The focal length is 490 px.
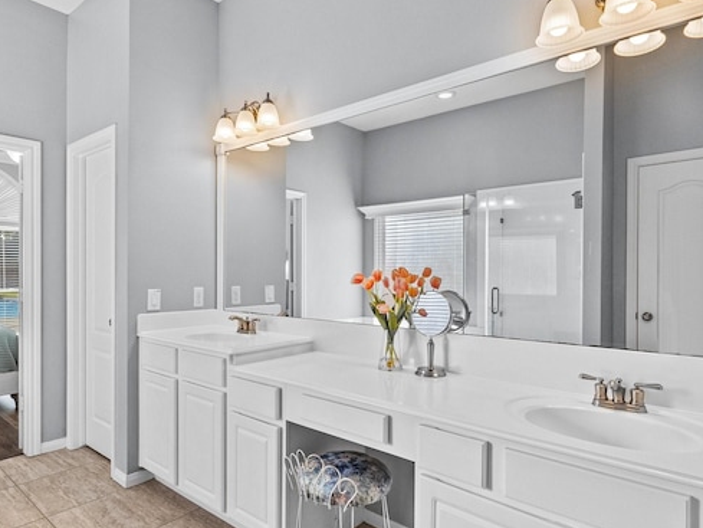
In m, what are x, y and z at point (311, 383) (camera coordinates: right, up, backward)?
(-0.15, -0.44, -1.79)

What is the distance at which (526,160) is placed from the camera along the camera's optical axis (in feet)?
6.27

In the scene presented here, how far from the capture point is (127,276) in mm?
2747

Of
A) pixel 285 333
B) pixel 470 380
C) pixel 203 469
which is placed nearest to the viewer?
pixel 470 380

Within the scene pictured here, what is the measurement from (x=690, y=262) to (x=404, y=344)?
1.08 meters

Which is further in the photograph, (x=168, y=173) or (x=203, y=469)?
(x=168, y=173)

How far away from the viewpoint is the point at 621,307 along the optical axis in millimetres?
1654

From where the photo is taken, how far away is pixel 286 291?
105 inches

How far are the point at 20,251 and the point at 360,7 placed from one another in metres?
2.60

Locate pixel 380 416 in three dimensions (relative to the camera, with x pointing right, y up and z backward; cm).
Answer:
(9, -50, -159)

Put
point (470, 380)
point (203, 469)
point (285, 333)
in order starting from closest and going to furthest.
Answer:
point (470, 380)
point (203, 469)
point (285, 333)

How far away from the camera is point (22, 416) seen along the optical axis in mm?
3132

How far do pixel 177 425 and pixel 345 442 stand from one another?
888mm

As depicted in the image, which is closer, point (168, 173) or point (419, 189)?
point (419, 189)

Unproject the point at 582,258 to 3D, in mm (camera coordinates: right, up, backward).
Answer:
(813, 19, -1749)

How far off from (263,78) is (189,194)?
2.75 feet

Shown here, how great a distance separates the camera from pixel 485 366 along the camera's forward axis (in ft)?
6.34

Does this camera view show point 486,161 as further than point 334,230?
No

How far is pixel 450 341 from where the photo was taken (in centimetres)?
203

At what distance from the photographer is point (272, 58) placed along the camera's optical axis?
285 centimetres

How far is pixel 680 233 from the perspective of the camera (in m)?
1.55

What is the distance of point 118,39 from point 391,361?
2.44 meters

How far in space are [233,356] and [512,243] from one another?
127cm
